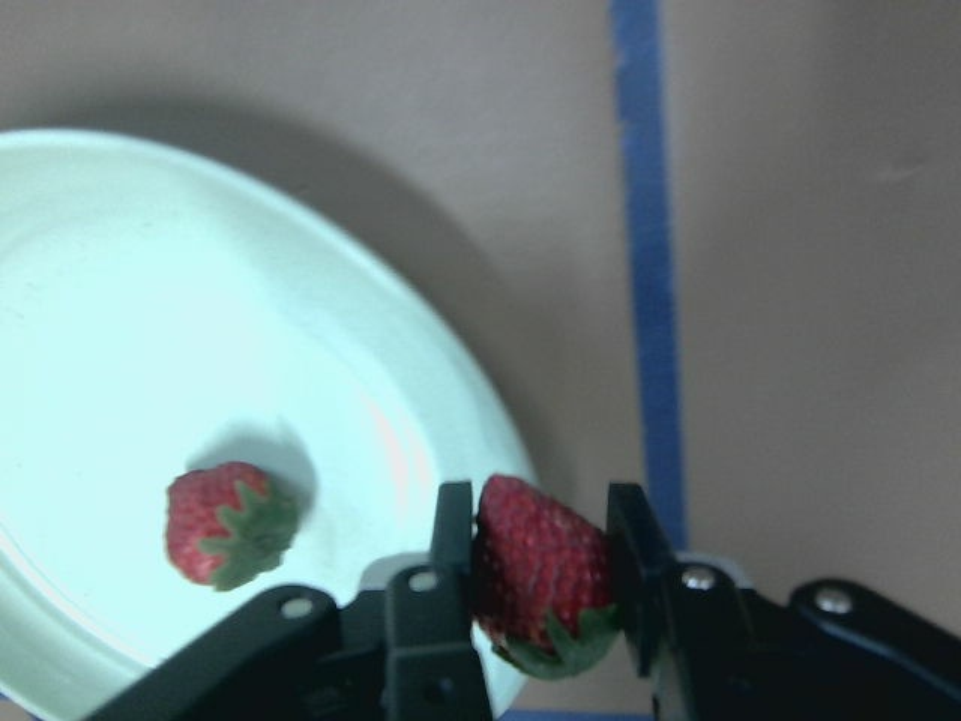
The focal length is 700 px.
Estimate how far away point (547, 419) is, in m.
0.18
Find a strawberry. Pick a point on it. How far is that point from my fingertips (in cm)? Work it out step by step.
Where the fingertips would meet: pixel (543, 528), depth ≈ 15.9 cm
Strawberry: pixel (231, 524), depth ≈ 18.9 cm
Forward = object depth − fingertip depth = 18.9 − 15.9 = 3.0 cm
Right of the fingertips ≈ -8.2 cm
Down from the fingertips ≈ 0.7 cm
Total distance = √(forward² + right² + down²) = √(3.0² + (-8.2)² + 0.7²) = 8.8 cm
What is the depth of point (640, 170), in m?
0.15
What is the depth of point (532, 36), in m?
0.15
